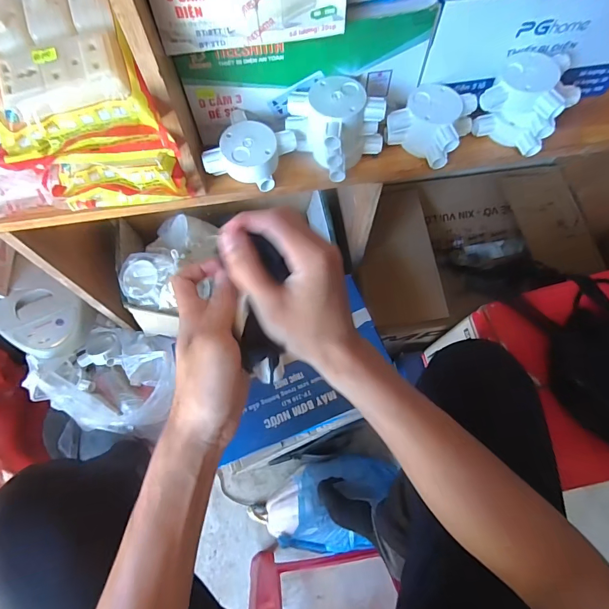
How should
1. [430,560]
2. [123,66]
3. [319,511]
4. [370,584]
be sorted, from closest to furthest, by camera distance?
[123,66], [430,560], [319,511], [370,584]

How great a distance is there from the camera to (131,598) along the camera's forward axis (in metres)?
0.251

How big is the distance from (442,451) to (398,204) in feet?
1.923

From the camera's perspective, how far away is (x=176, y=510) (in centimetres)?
27.0

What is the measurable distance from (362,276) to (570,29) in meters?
0.450

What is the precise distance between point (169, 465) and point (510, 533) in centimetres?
25.4

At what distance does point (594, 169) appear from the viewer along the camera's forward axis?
736 millimetres

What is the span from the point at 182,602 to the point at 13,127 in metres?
0.411

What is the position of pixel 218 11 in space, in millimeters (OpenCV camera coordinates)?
(-74, -252, 333)

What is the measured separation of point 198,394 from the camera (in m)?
0.271

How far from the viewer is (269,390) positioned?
1.919 ft

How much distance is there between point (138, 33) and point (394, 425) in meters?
0.367

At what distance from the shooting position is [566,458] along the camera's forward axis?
462mm

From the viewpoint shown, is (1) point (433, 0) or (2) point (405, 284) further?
(2) point (405, 284)

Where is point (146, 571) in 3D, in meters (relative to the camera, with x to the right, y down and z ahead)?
(-0.104, 0.177, 0.257)

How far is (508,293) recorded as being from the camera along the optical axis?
507 mm

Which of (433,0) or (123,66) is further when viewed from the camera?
(433,0)

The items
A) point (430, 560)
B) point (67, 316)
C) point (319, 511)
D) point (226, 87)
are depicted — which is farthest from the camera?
point (319, 511)

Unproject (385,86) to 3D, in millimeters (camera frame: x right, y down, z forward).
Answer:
(99, -265, 471)

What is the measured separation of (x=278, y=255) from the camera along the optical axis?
0.281 meters

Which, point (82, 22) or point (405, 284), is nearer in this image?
point (82, 22)

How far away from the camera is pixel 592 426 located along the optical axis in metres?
0.447

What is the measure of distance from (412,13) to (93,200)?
1.318 feet
